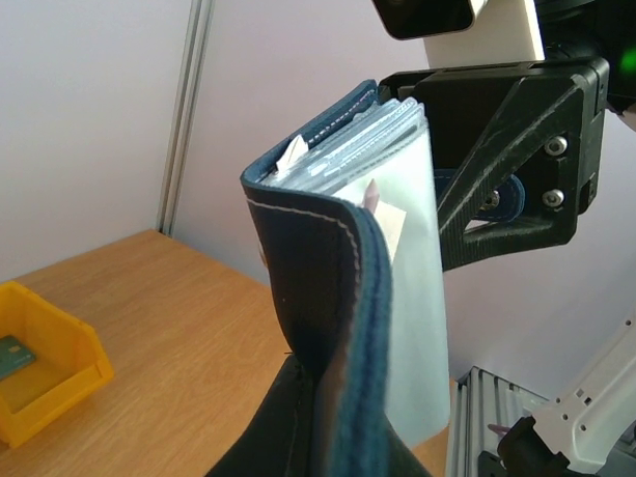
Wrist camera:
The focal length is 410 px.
**Work out how far the surface at x=82, y=325 is from the camera's viewpoint.**
About 485 millimetres

**What's the depth of the surface at x=219, y=119 in this frame?**
About 810 millimetres

**What is the depth value of the surface at x=208, y=139?**
About 831 millimetres

**Work out which of the surface at x=171, y=133 and the surface at x=24, y=80 is closer to the camera.**
The surface at x=24, y=80

**I want to know how far the surface at x=228, y=421 is from the camera.**
About 519 millimetres

**How far is the surface at x=165, y=443 from me, looking through this camera?**
About 468 millimetres

**How far is it from the surface at x=24, y=80 over to the surface at x=228, y=421?**
About 521 millimetres

